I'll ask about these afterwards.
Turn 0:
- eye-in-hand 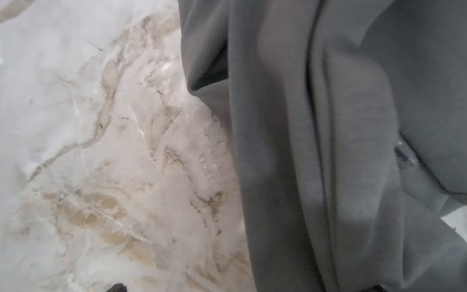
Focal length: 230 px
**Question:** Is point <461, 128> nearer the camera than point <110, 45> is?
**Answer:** yes

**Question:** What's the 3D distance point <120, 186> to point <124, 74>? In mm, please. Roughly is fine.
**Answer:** 68

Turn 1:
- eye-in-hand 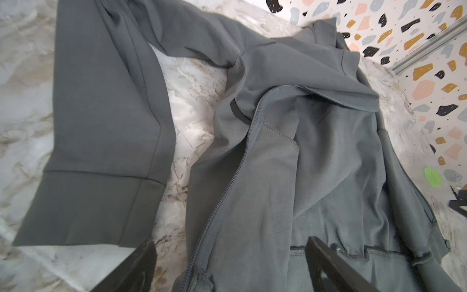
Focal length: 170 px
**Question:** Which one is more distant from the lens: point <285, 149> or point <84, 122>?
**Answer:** point <285, 149>

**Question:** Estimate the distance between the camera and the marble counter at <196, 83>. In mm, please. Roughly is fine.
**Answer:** 244

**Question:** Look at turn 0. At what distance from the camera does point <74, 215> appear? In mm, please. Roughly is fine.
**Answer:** 134

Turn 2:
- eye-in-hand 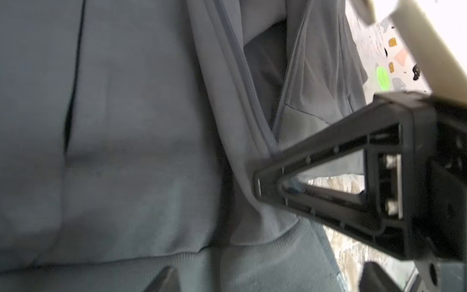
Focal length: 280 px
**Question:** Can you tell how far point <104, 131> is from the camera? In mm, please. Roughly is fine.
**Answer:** 130

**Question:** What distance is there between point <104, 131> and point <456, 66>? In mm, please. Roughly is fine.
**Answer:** 148

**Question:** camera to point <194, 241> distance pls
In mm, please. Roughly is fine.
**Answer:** 157

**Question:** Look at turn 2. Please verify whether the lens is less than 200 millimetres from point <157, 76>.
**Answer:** yes

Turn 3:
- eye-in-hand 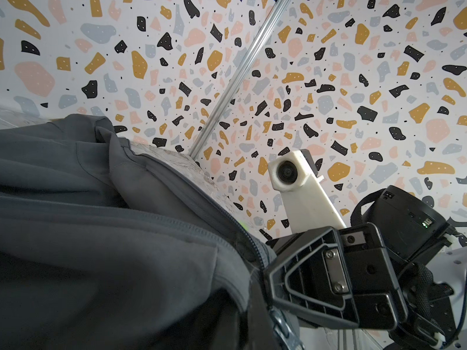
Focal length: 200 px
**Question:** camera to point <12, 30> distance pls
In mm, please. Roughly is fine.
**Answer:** 364

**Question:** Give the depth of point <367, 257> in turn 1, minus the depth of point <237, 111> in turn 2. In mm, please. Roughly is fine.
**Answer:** 81

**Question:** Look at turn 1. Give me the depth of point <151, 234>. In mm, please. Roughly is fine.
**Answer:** 153

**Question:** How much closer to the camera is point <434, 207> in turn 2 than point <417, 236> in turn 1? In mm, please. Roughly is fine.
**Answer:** 159

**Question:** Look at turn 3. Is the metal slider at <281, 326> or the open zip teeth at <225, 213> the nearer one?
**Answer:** metal slider

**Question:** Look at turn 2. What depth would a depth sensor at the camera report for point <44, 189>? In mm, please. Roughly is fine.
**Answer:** 114

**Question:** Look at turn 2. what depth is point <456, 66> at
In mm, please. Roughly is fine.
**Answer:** 98

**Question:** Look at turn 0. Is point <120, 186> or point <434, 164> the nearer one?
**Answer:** point <434, 164>

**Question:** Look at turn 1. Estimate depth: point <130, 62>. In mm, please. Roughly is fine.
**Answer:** 196

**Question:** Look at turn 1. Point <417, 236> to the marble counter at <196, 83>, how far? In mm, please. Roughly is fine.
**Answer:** 416

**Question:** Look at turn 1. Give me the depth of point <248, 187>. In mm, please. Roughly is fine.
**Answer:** 185

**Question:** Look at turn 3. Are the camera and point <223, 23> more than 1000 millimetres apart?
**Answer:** no

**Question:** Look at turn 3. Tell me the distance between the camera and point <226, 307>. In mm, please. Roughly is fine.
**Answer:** 76

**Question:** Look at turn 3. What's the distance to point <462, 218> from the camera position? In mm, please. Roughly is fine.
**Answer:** 483

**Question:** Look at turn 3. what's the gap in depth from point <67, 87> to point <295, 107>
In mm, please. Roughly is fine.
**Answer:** 235

